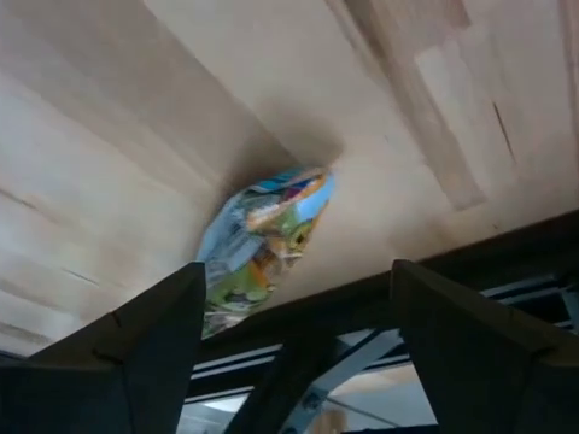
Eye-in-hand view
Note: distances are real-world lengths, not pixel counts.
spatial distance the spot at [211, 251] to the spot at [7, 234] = 89 mm
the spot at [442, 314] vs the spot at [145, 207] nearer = the spot at [442, 314]
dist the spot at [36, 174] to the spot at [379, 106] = 115 mm
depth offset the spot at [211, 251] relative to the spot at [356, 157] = 23 mm
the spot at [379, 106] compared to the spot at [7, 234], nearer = the spot at [379, 106]
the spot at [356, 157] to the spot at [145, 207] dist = 80 mm
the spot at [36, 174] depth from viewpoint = 130 mm
